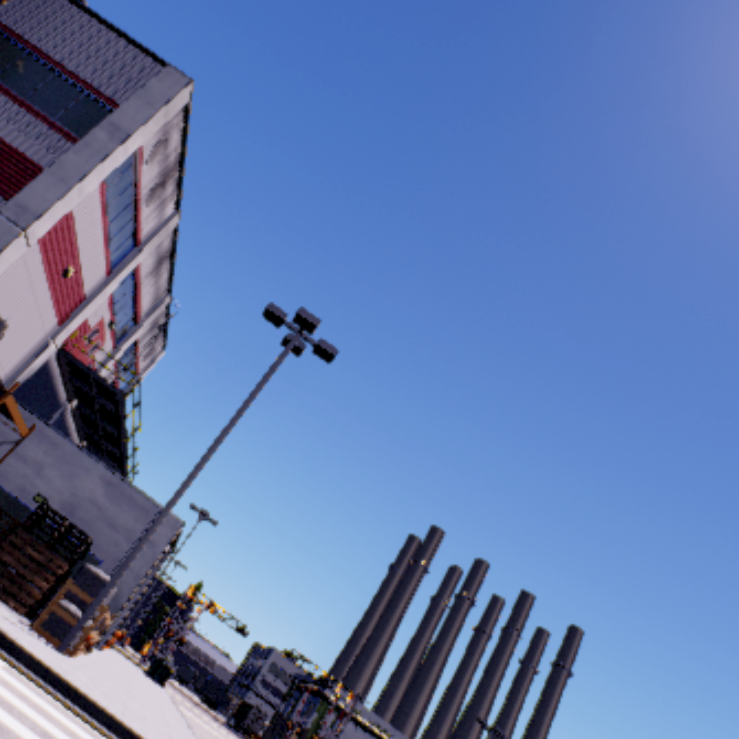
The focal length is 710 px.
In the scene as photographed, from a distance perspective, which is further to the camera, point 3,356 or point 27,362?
point 27,362

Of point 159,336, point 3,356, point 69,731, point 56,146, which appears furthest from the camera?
point 159,336

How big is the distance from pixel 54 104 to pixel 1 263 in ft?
18.4

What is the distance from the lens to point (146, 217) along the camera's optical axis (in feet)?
87.7

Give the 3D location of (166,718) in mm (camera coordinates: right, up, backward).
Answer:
(-5809, -9700, -20660)

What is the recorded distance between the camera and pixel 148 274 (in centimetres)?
3160

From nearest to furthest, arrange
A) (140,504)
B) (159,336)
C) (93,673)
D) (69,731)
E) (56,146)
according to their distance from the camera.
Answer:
(69,731) → (93,673) → (56,146) → (140,504) → (159,336)

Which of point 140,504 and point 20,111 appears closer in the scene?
point 20,111

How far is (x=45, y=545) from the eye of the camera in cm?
2178

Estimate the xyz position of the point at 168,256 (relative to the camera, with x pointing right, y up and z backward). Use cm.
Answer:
(-958, 551, -3259)

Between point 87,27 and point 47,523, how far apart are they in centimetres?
1603

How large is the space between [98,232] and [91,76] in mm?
5212

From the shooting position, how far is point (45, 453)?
24641 mm

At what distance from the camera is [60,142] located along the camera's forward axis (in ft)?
65.8

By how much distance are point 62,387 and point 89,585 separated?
1528 centimetres

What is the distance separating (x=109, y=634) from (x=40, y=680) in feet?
67.8

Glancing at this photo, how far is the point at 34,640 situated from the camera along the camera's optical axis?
46.7ft

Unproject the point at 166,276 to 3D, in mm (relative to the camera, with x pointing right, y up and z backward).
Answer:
(-10180, 4804, -34344)

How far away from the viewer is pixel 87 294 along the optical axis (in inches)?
1039

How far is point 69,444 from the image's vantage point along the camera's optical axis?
25.0m

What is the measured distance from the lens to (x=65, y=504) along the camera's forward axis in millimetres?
24310

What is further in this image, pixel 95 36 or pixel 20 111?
pixel 95 36

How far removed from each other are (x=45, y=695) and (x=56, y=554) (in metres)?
14.1
